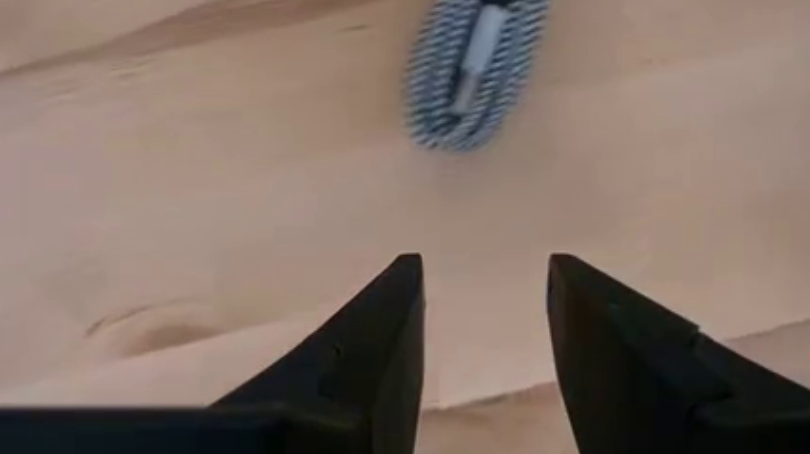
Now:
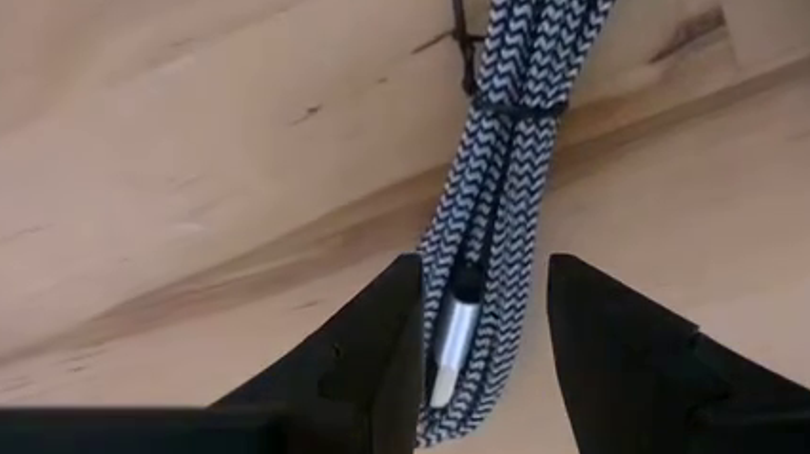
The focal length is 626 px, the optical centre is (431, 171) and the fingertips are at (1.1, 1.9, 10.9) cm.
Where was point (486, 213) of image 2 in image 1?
out of view
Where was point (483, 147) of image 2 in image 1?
out of view
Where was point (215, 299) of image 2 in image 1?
[273, 14]
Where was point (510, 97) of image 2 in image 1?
out of view
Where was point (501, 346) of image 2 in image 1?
[515, 69]
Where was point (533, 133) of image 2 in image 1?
out of view
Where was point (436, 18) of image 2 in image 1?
out of view
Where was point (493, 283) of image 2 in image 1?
[516, 2]
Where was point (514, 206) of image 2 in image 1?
out of view
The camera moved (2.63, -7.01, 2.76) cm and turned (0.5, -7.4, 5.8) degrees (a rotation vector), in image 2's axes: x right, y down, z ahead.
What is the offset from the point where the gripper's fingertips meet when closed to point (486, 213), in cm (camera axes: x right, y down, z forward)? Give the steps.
In image 1: out of view, so can't triangulate
Depth by eye ≈ 13.0 cm
Right of the camera = (x - centre x) * depth / focal length = (486 - 431) * 13.0 / 626 = 1.1 cm
Down from the camera = (y - centre y) * depth / focal length = (213 - 171) * 13.0 / 626 = 0.9 cm
From the fingertips = (right, down, depth) - fingertips = (1.1, 0.9, 13.0) - (1.1, 1.9, 10.9) = (0.0, -1.0, 2.1) cm
Between the fingers? no
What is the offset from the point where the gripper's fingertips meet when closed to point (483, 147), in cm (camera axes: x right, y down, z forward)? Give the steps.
In image 1: out of view, so can't triangulate
Depth by eye ≈ 12.5 cm
Right of the camera = (x - centre x) * depth / focal length = (483 - 431) * 12.5 / 626 = 1.0 cm
Down from the camera = (y - centre y) * depth / focal length = (147 - 171) * 12.5 / 626 = -0.5 cm
From the fingertips = (right, down, depth) - fingertips = (1.0, -0.5, 12.5) - (1.1, 1.9, 10.9) = (-0.1, -2.4, 1.6) cm
Between the fingers? no
